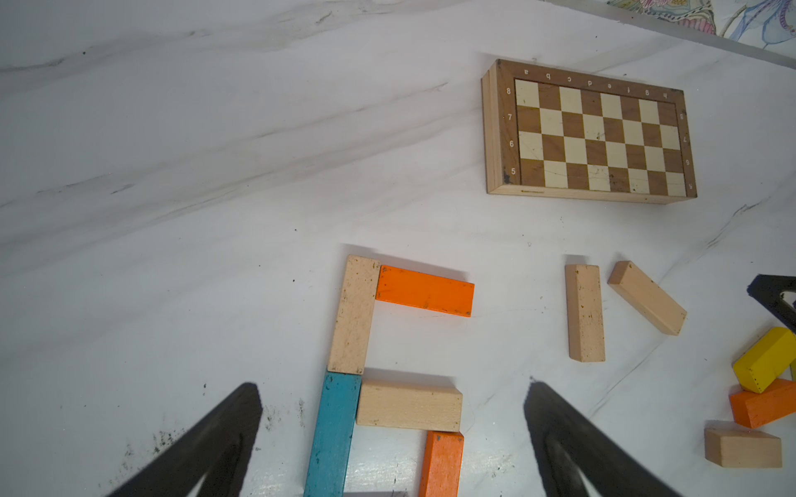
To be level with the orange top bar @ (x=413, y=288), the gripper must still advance 0.139 m.
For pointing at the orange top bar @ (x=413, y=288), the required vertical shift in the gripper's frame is down.
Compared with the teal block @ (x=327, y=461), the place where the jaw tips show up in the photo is higher.
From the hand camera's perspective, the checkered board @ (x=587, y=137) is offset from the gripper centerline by 0.049 m up.
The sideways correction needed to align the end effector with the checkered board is 0.198 m to the right.
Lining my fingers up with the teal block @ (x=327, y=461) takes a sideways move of 0.051 m to the left.
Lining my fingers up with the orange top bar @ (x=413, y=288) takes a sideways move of 0.016 m to the right.
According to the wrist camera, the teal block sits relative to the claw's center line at 0.149 m down.
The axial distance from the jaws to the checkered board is 0.238 m.
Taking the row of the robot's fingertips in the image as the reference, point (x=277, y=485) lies below it.
